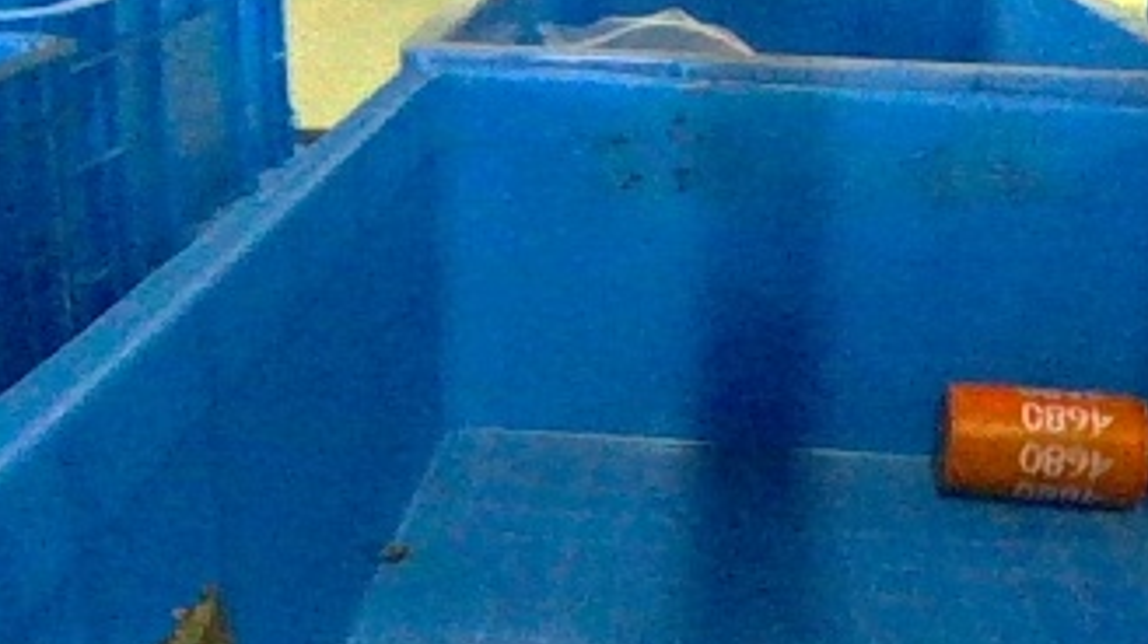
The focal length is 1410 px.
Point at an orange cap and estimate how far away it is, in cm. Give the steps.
Pixel: (1013, 442)
Edges: (1043, 502), (1052, 390)
Size in pixels = √((1052 - 1043)² + (502 - 390)²) = 112 px
Actual size ≈ 4.4 cm
Distance from the camera = focal length · actual size / size in pixels = 1410 · 4.4 / 112 = 55.4 cm
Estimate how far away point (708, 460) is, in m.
0.58
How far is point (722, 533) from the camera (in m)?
0.53
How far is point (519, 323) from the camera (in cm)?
58.2
